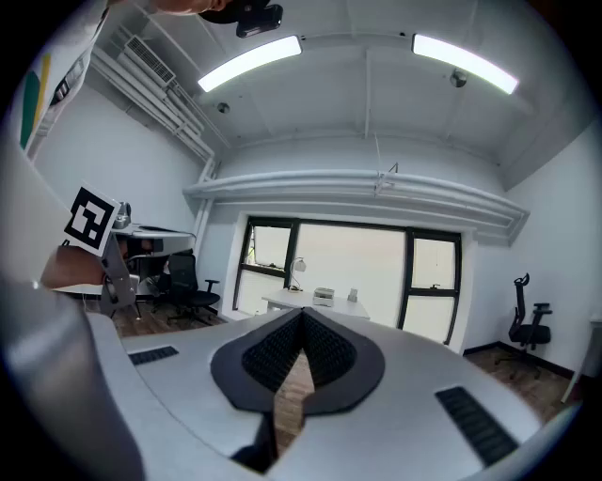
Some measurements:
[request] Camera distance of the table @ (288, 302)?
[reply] About 112.6 cm.
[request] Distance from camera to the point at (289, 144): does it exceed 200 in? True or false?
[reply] false
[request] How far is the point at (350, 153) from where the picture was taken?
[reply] About 177.8 cm from the camera.
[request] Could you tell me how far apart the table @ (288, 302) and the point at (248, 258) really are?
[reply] Around 151.8 cm, point to point.
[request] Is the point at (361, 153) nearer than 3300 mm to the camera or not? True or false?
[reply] true
